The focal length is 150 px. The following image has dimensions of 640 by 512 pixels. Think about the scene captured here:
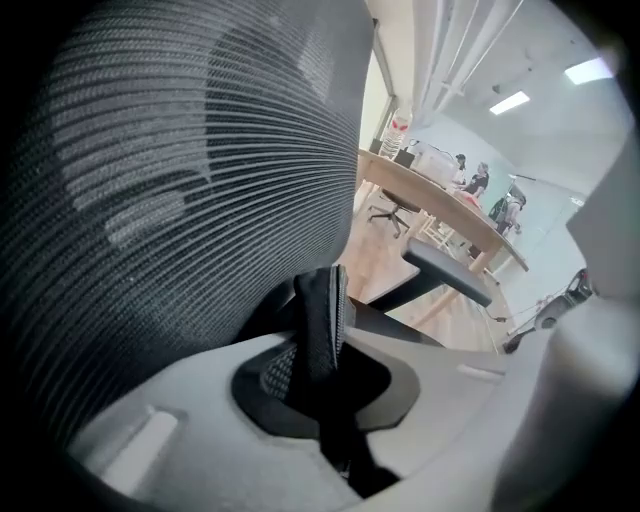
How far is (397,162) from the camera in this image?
27.88 inches

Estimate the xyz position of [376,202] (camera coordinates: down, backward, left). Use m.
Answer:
(-0.812, -2.161, -0.891)

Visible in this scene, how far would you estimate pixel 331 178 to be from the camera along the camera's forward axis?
140 millimetres

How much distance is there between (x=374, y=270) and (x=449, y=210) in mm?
900

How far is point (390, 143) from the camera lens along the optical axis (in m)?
0.426

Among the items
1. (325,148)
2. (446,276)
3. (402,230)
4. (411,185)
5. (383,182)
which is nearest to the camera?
(325,148)

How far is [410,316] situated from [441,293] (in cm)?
61.1

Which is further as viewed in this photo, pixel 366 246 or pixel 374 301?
pixel 366 246

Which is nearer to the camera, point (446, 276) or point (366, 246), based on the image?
point (446, 276)

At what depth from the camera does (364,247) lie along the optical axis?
139.7 centimetres

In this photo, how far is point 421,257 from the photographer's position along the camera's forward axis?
0.251m

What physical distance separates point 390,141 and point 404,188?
0.205 metres

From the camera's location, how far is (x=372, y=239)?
5.068 feet

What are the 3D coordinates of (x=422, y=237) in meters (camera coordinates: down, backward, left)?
(-0.264, -1.983, -1.554)

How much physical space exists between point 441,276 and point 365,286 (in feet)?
2.728

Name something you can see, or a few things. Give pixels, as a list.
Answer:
- backrest [181, 151]

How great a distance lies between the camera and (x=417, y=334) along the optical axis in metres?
0.334

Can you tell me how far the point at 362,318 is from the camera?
346mm
